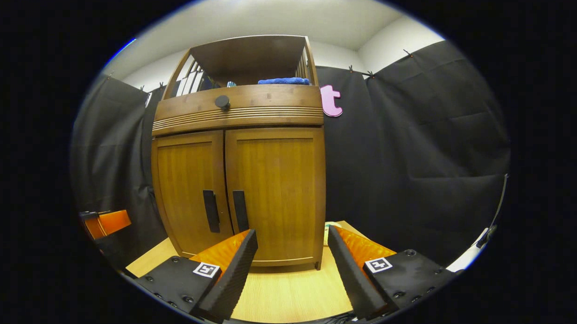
Please determine how far apart the round black knob at (x=222, y=101) and the folded blue cloth at (x=283, y=81) are. [m] -> 0.241 m
is the camera less than 0.22 m away from the folded blue cloth at (x=283, y=81)
(yes/no) -> No
Estimate the true distance between the brown wooden double-door shoe cabinet at (x=240, y=181) and pixel (x=360, y=91). [m] -> 1.311 m
Let me know the depth of pixel (x=204, y=170). [m] -> 0.392 m
Work out whether the round black knob at (x=222, y=101) or pixel (x=360, y=91) is the more distant one. -> Pixel (x=360, y=91)
